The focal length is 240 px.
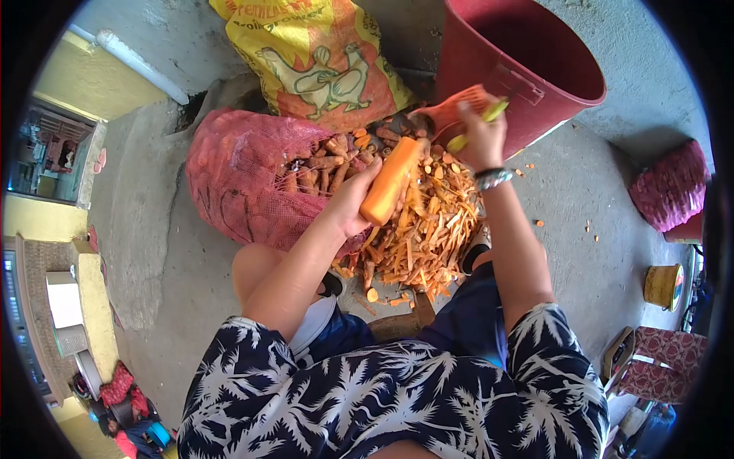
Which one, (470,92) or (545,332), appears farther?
(470,92)

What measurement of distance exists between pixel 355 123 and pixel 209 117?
56.3cm

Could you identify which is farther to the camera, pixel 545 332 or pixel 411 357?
pixel 411 357

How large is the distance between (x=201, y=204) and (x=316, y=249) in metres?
0.594

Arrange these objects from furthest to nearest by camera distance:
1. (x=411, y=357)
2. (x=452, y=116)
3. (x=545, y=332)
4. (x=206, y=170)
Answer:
(x=206, y=170) → (x=452, y=116) → (x=411, y=357) → (x=545, y=332)

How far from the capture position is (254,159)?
2.007 feet

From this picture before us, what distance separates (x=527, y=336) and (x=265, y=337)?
0.313m

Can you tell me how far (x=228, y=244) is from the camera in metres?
0.897

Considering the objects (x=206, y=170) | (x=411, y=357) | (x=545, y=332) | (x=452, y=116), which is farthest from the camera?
(x=206, y=170)

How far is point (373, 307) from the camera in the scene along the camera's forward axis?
797 millimetres

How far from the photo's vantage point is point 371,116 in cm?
71.5

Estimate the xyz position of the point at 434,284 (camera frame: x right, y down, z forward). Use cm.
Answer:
(23.8, 17.3, 75.8)

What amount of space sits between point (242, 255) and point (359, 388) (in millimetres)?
287

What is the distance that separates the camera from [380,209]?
29.4 centimetres

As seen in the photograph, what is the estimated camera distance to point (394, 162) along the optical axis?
300mm

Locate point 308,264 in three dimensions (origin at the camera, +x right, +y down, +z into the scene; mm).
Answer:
(-72, 41, 298)

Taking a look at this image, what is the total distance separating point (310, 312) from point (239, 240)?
44.6 cm

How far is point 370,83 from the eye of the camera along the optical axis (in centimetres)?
61.5

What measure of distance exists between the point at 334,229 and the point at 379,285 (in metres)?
0.531

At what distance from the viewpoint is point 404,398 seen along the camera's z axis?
0.182 meters

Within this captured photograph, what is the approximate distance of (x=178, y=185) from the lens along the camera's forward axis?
3.080 feet

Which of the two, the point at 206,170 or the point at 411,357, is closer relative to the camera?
the point at 411,357

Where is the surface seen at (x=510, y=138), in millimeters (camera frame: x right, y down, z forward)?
(389, -252, 500)
